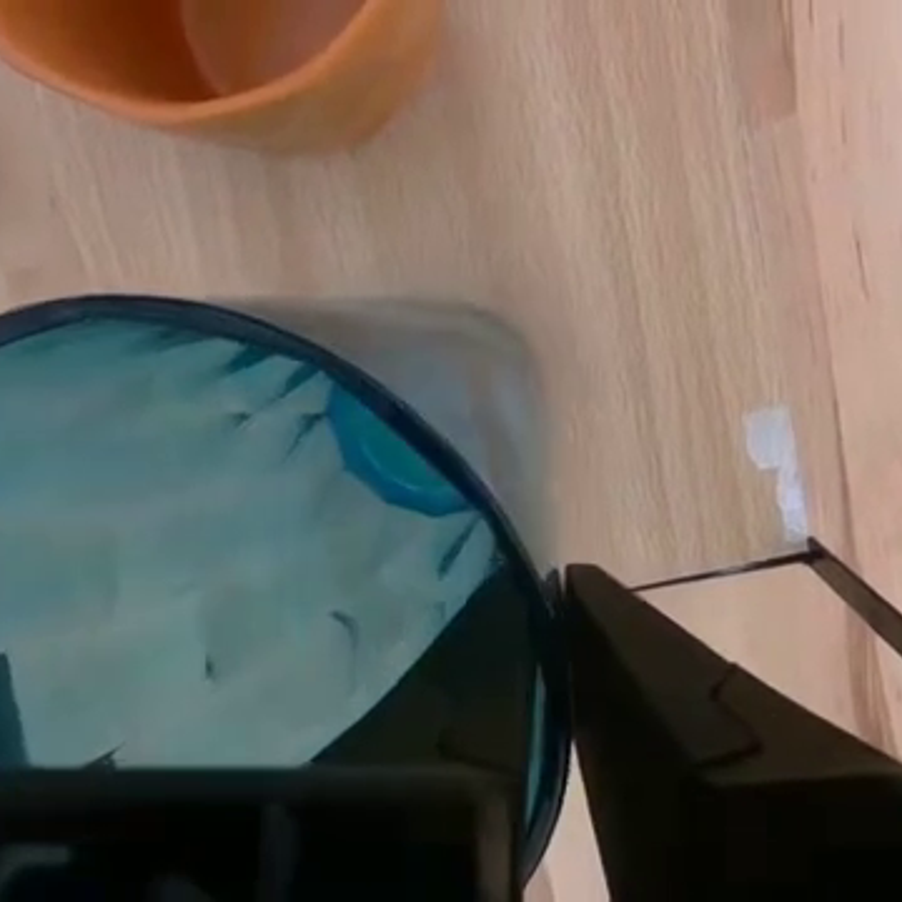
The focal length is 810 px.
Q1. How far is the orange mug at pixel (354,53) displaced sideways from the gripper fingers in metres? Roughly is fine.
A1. Left 0.03 m

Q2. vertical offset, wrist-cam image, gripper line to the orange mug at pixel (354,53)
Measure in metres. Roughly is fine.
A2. Up 0.07 m

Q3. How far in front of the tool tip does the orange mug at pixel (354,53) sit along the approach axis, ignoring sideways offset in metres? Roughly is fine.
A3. 0.06 m

